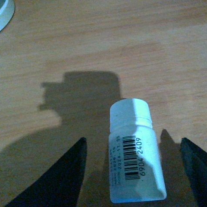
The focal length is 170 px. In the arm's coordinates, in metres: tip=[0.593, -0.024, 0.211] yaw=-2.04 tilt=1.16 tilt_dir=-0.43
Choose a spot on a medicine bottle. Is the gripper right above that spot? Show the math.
Medicine bottle: at (135, 151)
Going straight down, the gripper lands at: (132, 143)
Error right in the picture ≈ 0.002 m
Error up in the picture ≈ -0.006 m
Picture right, in the arm's axes = (cos(yaw), sin(yaw)) = (cos(-2.04), sin(-2.04)) = (-0.452, -0.892)
Picture up, in the arm's axes = (-sin(yaw), cos(yaw)) = (0.892, -0.452)
Move = error right × picture right + error up × picture up = 0.002 × (-0.452, -0.892) + (-0.006) × (0.892, -0.452) = (-0.006, 0.001) m
Target = tip + move = (0.593, -0.024) + (-0.006, 0.001) = (0.587, -0.023) m
Distance to move = √((-0.006)² + 0.001²) = 0.006 m
Lined up (within 0.02 m)? 0.006 < 0.02, so yes
